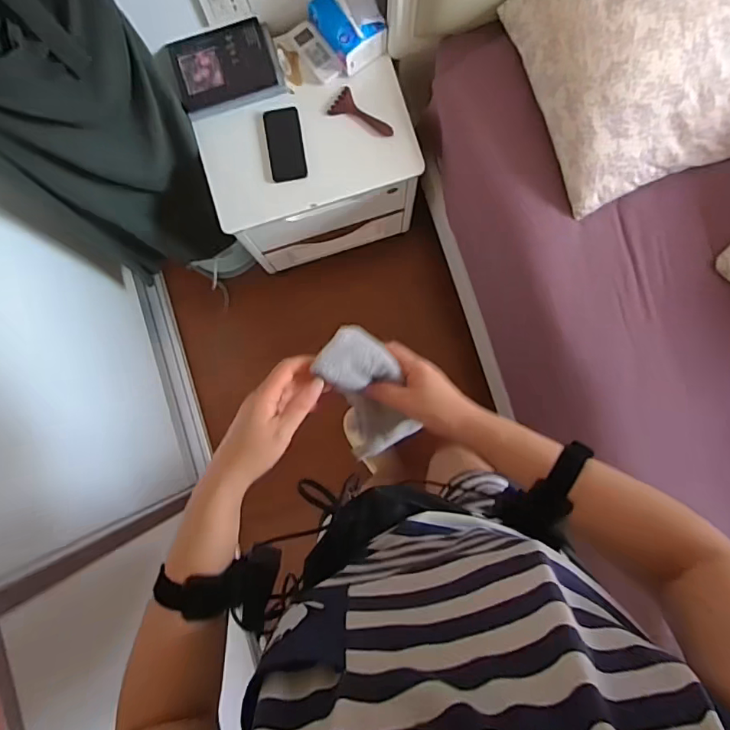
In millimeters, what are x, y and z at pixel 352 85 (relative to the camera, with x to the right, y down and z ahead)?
(-26, -581, 1012)

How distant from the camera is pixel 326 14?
964mm

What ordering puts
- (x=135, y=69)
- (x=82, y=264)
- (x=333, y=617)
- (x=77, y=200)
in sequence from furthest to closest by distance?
(x=82, y=264)
(x=77, y=200)
(x=135, y=69)
(x=333, y=617)

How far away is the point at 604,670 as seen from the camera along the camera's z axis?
0.271 m

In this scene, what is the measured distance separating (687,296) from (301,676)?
36.91 inches

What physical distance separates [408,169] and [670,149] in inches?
18.90

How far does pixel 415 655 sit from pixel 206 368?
1385 millimetres

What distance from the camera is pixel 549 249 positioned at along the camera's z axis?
93.8 cm

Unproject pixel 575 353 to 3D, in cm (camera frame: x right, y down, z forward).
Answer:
(40.7, -2.3, 94.4)

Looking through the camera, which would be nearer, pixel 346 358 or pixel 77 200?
pixel 346 358

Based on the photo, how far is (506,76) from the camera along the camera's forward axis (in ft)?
3.021

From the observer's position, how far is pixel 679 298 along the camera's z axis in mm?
914

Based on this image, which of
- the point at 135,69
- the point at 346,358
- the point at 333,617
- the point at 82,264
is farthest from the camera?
the point at 82,264

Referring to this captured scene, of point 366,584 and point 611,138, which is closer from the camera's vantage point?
point 366,584

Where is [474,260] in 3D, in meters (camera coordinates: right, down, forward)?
(0.243, -0.231, 1.078)

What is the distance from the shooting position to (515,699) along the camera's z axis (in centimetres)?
26.7

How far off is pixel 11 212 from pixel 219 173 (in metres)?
0.416

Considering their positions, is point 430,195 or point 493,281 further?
point 430,195

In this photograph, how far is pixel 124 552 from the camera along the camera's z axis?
80.3 cm

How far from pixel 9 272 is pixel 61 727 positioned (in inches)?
29.66

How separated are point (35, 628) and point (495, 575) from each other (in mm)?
646

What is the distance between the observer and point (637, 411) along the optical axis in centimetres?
92.5

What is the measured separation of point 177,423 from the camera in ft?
4.724
